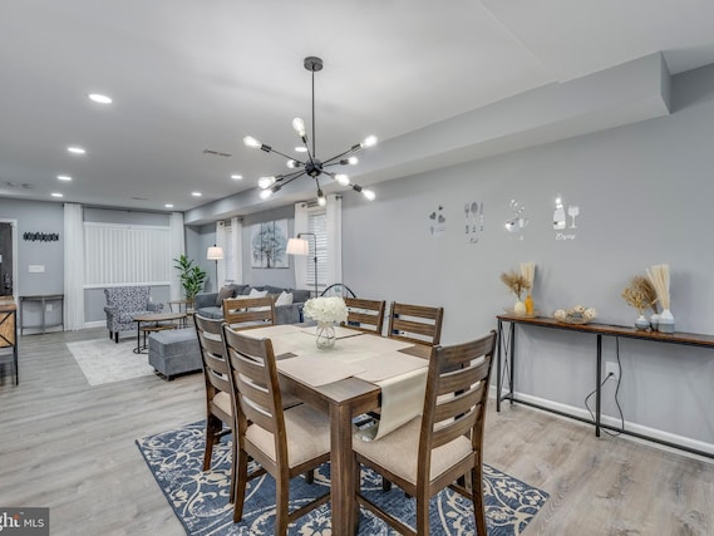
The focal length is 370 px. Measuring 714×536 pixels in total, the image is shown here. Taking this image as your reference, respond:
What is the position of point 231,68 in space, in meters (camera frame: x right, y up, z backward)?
(-0.85, 1.36, -2.51)

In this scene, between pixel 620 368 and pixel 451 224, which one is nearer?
pixel 620 368

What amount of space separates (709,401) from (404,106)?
10.2 ft

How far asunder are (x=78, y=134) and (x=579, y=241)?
4.85 m

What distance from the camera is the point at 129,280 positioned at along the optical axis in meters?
8.53

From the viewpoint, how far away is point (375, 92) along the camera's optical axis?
9.40 ft

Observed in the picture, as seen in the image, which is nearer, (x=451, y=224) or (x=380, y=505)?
(x=380, y=505)

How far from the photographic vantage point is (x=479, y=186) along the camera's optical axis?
365 centimetres

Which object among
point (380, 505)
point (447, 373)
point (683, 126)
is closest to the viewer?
point (447, 373)

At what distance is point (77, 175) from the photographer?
539cm

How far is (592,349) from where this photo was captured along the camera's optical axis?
2.98 m

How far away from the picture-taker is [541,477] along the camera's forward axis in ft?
7.49

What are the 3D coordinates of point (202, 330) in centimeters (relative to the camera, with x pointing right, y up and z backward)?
(-88, -36, -211)

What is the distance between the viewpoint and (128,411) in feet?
11.1

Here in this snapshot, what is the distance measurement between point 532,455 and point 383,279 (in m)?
2.61

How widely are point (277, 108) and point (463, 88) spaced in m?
1.53

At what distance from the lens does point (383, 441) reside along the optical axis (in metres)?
1.69

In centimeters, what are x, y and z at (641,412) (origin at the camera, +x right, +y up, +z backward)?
(216, -109, -273)

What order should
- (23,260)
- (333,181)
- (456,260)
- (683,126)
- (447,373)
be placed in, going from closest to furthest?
1. (447,373)
2. (683,126)
3. (456,260)
4. (333,181)
5. (23,260)

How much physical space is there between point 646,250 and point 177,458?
145 inches

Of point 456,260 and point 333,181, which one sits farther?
point 333,181

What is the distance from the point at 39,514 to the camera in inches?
79.8

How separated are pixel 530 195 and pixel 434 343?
1741 mm
